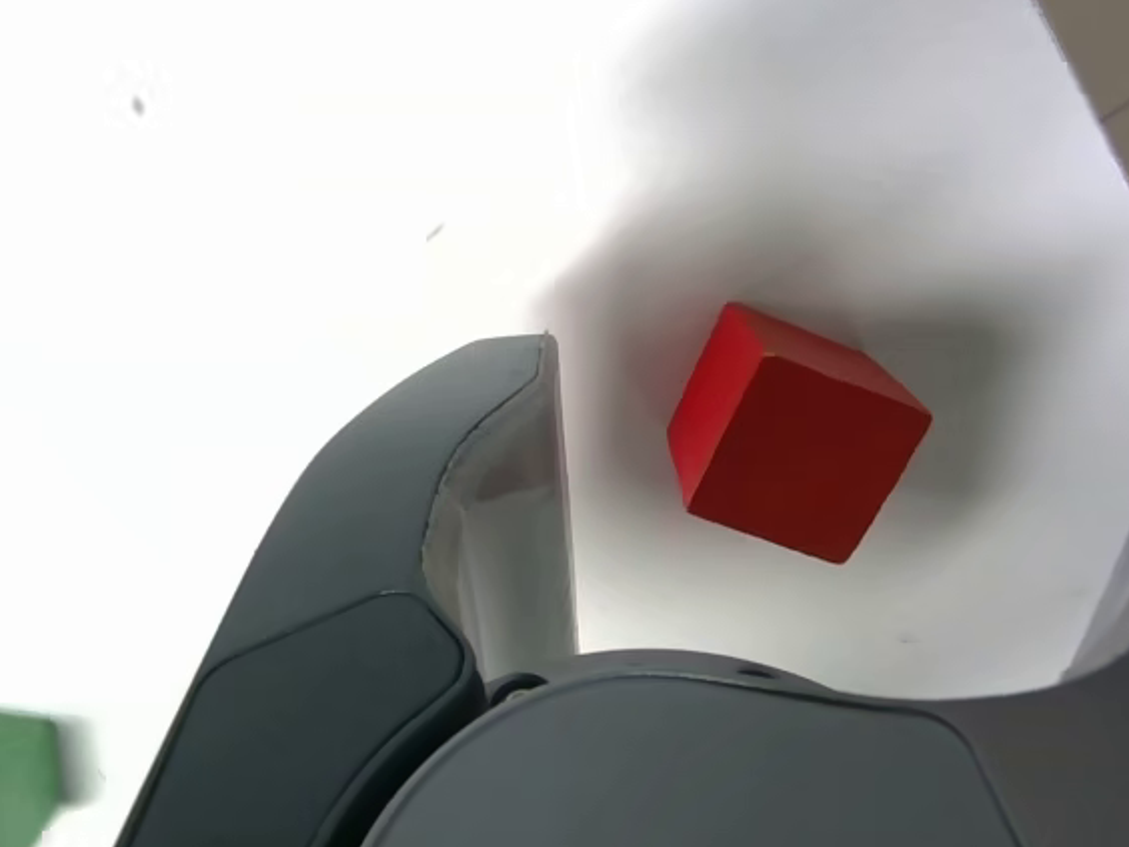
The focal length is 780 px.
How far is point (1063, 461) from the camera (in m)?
0.207
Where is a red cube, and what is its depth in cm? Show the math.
Location: (795, 435)
Edge pixels: (684, 396), (898, 481)
Size in the image = √((898 - 684)² + (481 - 396)²) = 230 px
Actual size ≈ 5.2 cm
Depth = focal length × actual size / size in the image = 780 × 5.2 / 230 = 17.6 cm
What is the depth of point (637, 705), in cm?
6.0
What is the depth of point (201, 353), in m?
0.198
